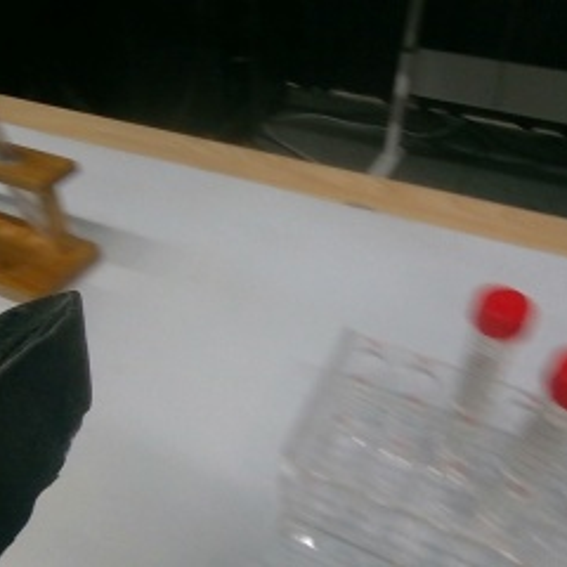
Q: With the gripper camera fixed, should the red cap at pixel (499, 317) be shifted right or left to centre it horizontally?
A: left
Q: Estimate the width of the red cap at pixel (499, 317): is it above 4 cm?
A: no
